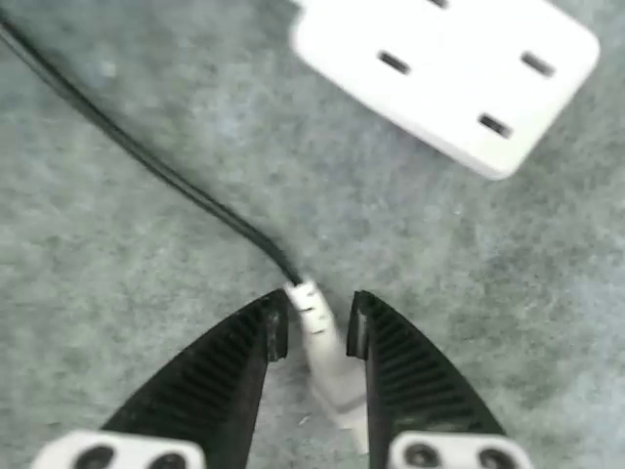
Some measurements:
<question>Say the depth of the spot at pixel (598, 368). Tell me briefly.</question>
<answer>Looks like 6.1 inches.</answer>
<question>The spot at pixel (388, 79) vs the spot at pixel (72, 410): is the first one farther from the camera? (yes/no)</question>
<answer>no</answer>
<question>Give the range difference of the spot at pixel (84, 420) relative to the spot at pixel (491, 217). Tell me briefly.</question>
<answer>Estimated 0.8 inches.</answer>
